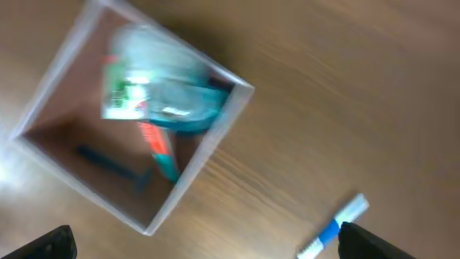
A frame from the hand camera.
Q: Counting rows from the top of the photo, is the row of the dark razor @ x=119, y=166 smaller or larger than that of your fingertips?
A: smaller
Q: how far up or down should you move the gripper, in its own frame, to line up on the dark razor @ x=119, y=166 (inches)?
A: down by 4.5
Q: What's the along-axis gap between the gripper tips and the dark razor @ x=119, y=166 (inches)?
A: 10.1
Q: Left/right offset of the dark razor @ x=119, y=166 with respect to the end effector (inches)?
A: left by 4.7
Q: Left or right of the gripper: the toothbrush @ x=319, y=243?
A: right
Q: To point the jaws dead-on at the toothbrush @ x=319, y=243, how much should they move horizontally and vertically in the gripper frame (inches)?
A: right by 6.2, then down by 7.5
